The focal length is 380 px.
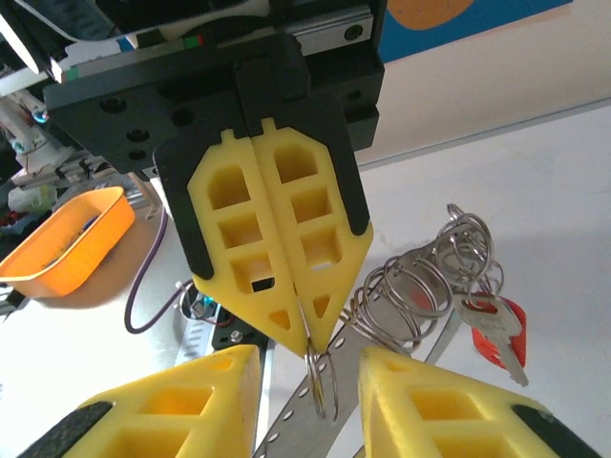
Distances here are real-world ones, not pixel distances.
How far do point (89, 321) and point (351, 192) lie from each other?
1.951 feet

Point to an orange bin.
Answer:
(67,243)

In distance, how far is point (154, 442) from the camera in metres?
0.060

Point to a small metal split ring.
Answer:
(323, 386)

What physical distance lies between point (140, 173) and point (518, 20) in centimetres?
65.9

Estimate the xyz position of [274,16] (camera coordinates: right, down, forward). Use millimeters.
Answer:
(-9, -63, 110)

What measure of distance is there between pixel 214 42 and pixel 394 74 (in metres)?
0.598

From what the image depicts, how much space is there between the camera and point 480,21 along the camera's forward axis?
578 millimetres

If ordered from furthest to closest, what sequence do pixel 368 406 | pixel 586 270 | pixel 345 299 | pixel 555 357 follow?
1. pixel 586 270
2. pixel 555 357
3. pixel 345 299
4. pixel 368 406

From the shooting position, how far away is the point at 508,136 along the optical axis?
57.4 cm

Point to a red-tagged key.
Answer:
[492,329]

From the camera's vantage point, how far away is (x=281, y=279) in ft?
0.326

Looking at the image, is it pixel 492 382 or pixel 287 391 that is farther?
pixel 287 391

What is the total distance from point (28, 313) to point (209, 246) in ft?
2.335

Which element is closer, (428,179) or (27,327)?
(428,179)

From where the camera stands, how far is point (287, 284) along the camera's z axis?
100 mm

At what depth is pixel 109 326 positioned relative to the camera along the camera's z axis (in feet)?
1.767

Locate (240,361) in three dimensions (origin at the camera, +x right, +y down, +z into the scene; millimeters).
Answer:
(-14, 28, 80)

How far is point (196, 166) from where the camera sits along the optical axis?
9.8 cm

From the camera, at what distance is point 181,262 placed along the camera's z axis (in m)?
0.601
